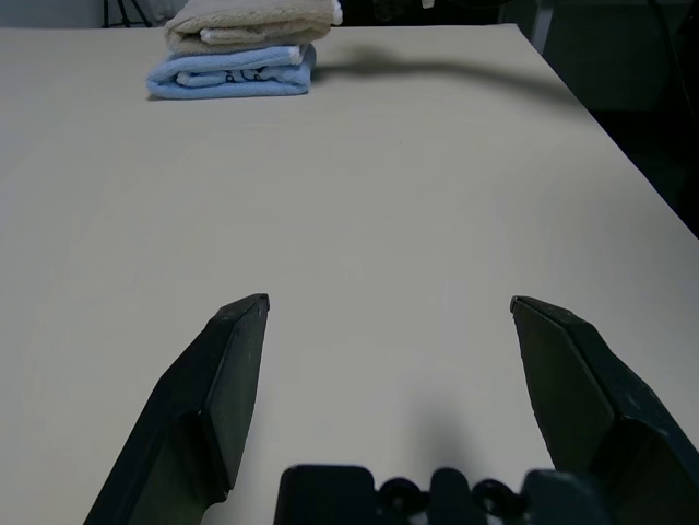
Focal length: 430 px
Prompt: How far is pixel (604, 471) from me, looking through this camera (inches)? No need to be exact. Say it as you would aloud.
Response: Three inches.

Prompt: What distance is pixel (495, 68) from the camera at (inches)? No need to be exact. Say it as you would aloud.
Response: Twenty-one inches.

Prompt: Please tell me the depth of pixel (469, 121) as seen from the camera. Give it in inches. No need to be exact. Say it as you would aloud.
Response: Sixteen inches.

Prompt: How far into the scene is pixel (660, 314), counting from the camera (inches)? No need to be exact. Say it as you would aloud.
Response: Nine inches.

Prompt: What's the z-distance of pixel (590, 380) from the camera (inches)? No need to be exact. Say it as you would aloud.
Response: Three inches.

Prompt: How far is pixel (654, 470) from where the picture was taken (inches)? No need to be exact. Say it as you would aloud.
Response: Three inches.

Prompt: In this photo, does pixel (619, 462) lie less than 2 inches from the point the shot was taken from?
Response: No.

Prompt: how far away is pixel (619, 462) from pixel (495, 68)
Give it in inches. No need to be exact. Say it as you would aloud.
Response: Twenty-one inches.

